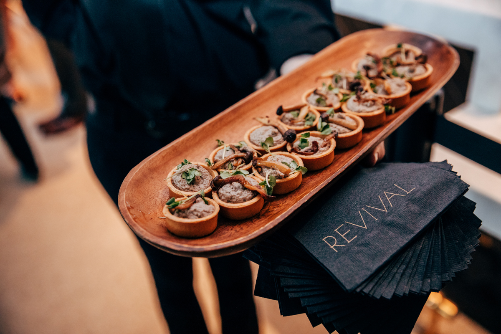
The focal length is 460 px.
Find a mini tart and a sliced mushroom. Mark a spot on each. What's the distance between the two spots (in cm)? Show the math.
Mini tart: pixel (192, 223), depth ≈ 36.6 cm
Sliced mushroom: pixel (241, 180), depth ≈ 40.2 cm
Gap in the image plane ≈ 5.1 cm
Depth gap = 40.2 - 36.6 = 3.6 cm
Distance = sqrt(gap in the image plane^2 + depth gap^2) = sqrt(5.1^2 + 3.6^2) = 6.2 cm
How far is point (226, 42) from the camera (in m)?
0.54
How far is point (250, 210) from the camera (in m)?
0.39
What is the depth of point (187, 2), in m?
0.51
